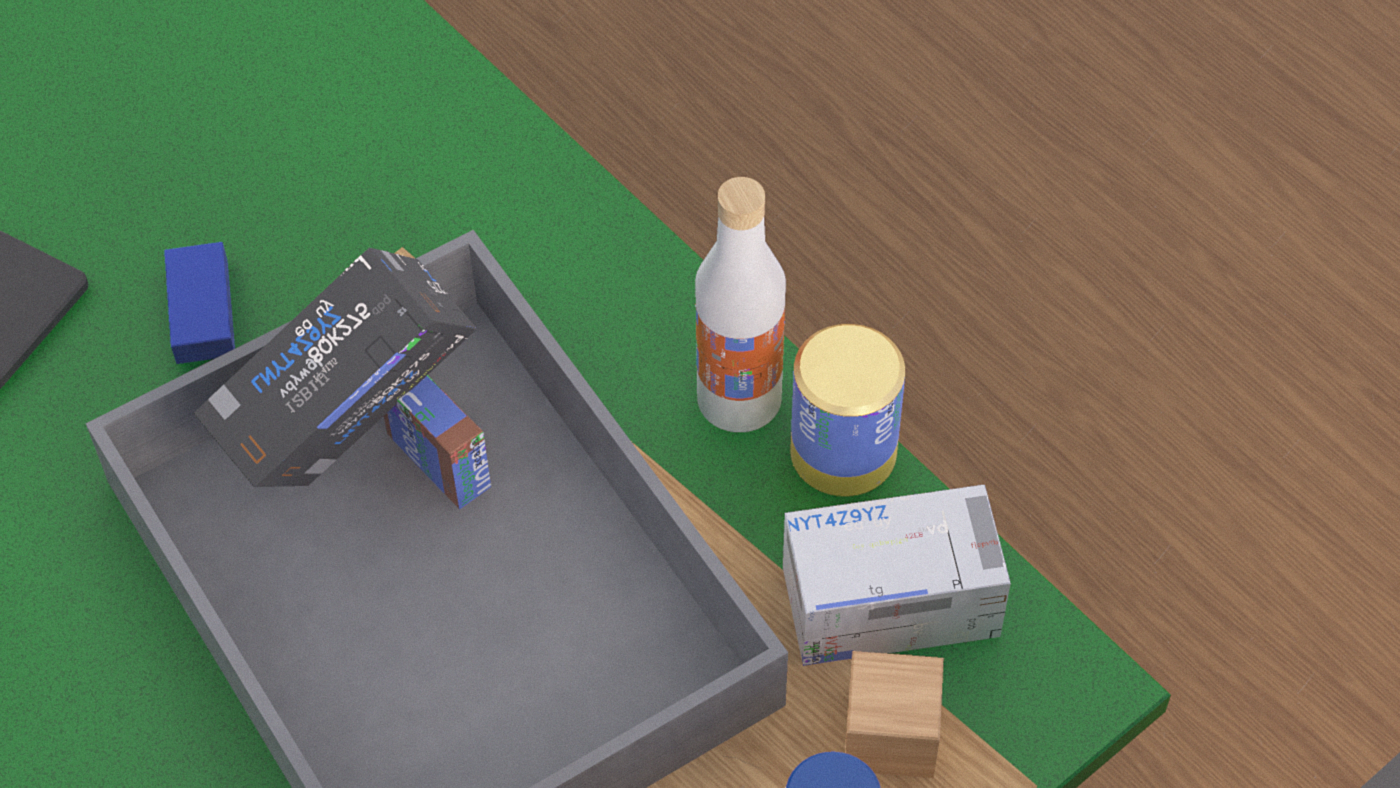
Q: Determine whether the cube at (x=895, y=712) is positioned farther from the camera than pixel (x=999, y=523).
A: No.
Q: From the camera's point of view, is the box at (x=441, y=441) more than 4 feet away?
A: Yes.
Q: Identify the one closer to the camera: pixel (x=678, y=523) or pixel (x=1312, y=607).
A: Pixel (x=678, y=523).
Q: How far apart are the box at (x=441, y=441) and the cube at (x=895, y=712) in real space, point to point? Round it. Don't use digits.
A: One foot.
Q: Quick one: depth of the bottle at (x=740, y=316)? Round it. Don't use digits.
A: Five feet.
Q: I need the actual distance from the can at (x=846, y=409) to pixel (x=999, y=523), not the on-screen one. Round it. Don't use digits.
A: Four feet.
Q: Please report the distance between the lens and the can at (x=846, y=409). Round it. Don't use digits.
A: Five feet.
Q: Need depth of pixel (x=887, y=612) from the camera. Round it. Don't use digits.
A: Five feet.
